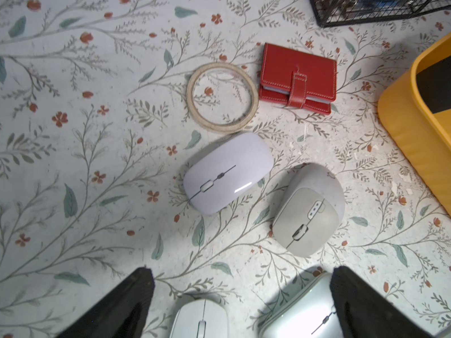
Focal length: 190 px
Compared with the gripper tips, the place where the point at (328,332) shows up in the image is lower.
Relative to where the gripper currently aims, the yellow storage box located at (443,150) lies 23.6 cm to the right and 0.6 cm up.
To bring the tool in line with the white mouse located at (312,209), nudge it right.
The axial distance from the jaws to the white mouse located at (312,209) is 9.9 cm.
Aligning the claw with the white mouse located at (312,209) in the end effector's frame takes 7.7 cm to the right and 3.9 cm down.
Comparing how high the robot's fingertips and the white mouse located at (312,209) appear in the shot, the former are lower.
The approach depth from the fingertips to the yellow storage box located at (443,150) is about 14.1 cm.
